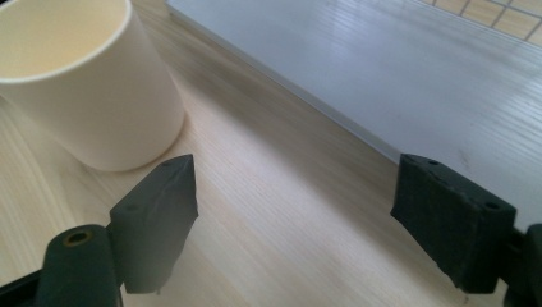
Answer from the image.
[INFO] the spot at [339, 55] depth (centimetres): 22.2
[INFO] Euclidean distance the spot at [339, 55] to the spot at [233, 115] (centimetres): 9.8
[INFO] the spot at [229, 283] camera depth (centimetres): 15.8
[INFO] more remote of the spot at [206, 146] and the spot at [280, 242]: spot at [206, 146]
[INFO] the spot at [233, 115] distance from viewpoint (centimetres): 22.0
